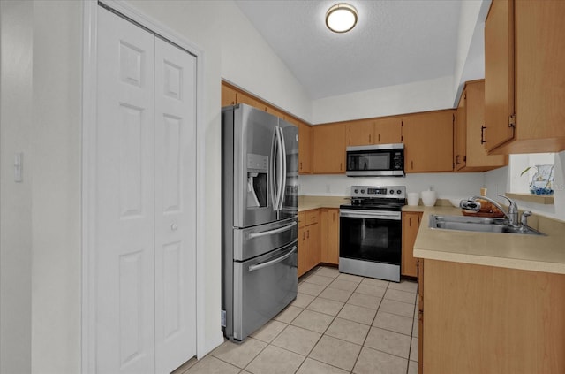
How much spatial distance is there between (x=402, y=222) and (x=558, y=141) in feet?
7.76

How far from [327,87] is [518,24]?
10.1 ft

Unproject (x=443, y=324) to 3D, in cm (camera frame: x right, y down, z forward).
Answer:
(73, 62, 121)

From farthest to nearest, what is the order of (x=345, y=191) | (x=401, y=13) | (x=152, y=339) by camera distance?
(x=345, y=191)
(x=401, y=13)
(x=152, y=339)

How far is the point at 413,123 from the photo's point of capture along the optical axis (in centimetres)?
368

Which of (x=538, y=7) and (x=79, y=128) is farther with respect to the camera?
(x=79, y=128)

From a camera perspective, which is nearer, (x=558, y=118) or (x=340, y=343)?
(x=558, y=118)

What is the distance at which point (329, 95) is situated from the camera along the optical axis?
425 centimetres

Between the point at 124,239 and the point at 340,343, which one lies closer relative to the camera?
the point at 124,239

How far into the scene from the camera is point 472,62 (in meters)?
2.14

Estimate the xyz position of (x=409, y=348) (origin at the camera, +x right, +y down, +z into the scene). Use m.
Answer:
(0.95, 1.21, 2.00)

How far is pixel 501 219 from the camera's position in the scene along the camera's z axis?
2137mm

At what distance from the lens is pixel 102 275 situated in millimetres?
1347

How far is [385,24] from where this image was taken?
2.71m

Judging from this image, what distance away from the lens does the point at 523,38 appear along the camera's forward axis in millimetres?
1054

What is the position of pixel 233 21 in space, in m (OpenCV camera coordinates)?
(-0.47, -1.57, 2.55)

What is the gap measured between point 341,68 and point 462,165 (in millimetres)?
1881

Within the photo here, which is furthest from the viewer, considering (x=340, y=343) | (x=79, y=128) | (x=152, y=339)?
(x=340, y=343)

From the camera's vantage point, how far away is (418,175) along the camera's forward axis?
391cm

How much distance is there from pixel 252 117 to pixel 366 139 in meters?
2.35

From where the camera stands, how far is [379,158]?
3832 mm

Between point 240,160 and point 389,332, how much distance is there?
1869mm

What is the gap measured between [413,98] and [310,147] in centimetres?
161
